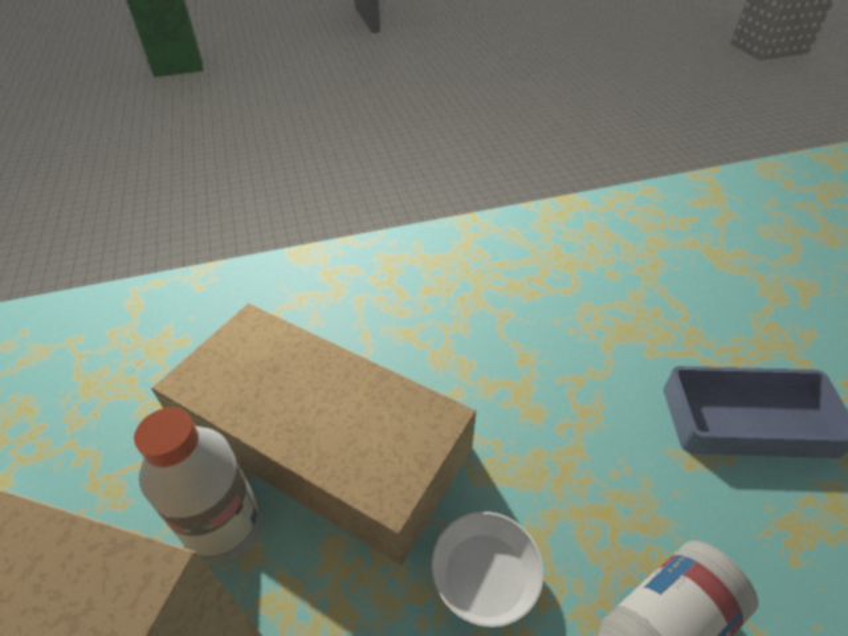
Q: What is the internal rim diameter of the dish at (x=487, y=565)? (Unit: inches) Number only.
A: 2.7
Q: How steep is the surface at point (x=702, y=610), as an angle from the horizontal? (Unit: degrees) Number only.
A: 13
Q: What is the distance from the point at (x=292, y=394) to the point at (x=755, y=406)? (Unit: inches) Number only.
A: 14.6
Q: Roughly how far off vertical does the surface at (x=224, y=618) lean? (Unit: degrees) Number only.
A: 0
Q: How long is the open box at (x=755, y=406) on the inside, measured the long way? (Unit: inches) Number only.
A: 4.6
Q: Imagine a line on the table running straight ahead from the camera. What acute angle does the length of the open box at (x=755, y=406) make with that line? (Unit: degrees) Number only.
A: 87
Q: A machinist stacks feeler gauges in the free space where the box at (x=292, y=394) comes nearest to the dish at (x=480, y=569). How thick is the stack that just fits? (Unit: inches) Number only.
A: 0.6
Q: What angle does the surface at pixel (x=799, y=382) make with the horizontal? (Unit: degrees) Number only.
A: 88
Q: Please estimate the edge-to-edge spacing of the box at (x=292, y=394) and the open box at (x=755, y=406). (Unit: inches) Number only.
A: 6.4
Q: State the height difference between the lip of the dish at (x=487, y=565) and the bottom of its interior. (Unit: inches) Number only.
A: 0.6
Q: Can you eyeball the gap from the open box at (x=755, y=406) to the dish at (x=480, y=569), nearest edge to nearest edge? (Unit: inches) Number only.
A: 5.9
